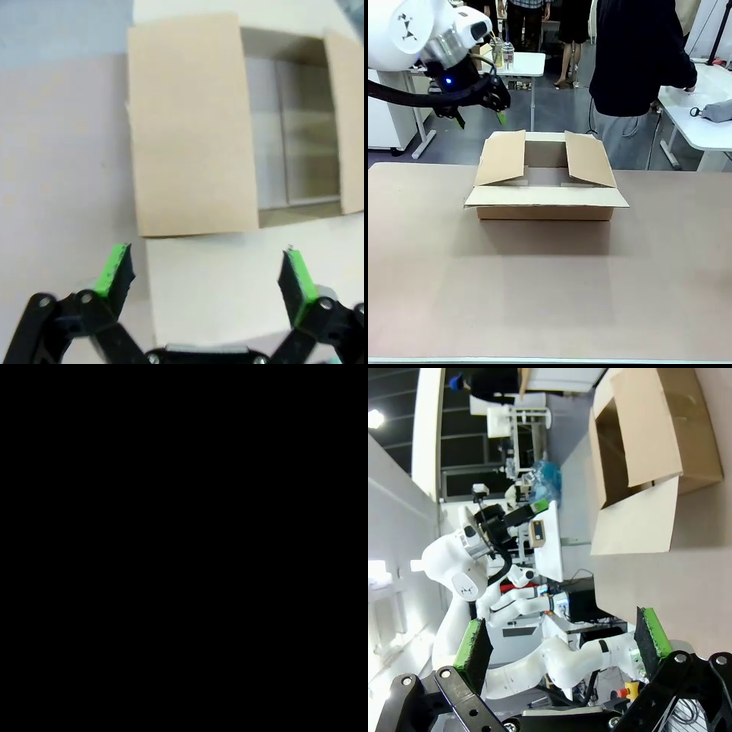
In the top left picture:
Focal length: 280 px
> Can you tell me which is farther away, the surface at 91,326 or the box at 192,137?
The box at 192,137
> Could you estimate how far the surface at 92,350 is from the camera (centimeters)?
38.6 centimeters
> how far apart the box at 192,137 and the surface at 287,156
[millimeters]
200 millimeters
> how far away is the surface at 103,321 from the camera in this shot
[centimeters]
8.3 centimeters
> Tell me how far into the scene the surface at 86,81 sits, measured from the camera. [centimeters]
37.6 centimeters
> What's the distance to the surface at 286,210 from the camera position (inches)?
15.5 inches
